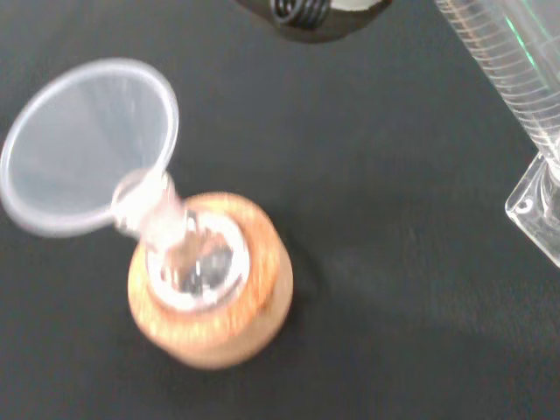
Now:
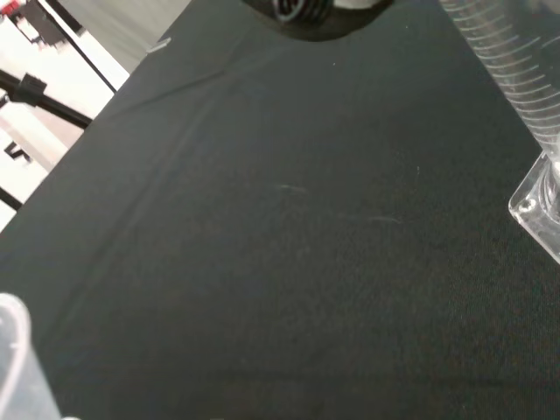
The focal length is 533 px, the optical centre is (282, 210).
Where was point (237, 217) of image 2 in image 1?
[221, 37]
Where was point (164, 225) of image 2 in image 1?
[140, 27]
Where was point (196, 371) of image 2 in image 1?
[185, 166]
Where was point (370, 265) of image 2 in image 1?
[346, 106]
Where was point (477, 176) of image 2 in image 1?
[445, 49]
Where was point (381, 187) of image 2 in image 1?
[362, 40]
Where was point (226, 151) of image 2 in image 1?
out of view
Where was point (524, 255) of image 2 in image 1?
[468, 120]
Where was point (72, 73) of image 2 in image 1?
out of view
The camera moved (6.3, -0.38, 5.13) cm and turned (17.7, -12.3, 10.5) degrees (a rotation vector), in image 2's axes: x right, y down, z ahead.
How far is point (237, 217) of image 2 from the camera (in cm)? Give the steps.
Match in image 1: (221, 37)
Lens distortion: small
With the camera's turn undone = (221, 37) rotated by (-17.7, 12.3, -10.5) degrees = (322, 210)
Disparity in x = 322 - 237 = 85 px
Pixels from centre = 322 - 282 = 40 px
Depth = (focal length · move right - pixels from centre · move ahead) / disparity = (533 · 6.3 - 40 · 5.13) / 85 = (3357.9 - 205.2) / 85 = 3152.7 / 85 = 37.1 cm
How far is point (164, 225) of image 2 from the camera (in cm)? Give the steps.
Match in image 1: (140, 27)
Lens distortion: small
With the camera's turn undone = (140, 27) rotated by (-17.7, 12.3, -10.5) degrees = (248, 217)
Disparity in x = 248 - 164 = 84 px
Pixels from centre = 248 - 282 = -34 px
Depth = (focal length · move right - pixels from centre · move ahead) / disparity = (533 · 6.3 - (-34) · 5.13) / 84 = (3357.9 - (-174.42)) / 84 = 3532.32 / 84 = 42.1 cm
